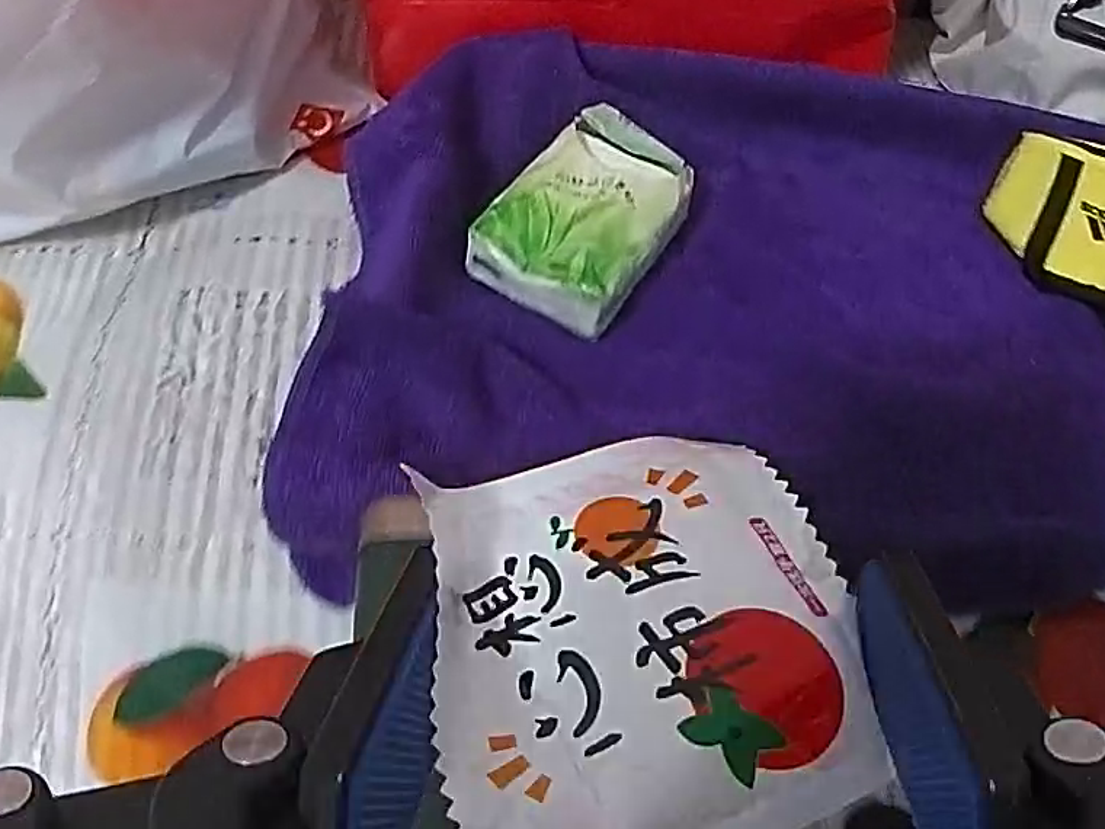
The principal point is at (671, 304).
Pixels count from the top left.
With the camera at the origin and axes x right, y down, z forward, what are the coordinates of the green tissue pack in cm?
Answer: [-2.8, -3.5, 29.1]
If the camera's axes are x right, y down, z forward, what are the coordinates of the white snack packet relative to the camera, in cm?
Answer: [0.0, 4.2, 10.2]
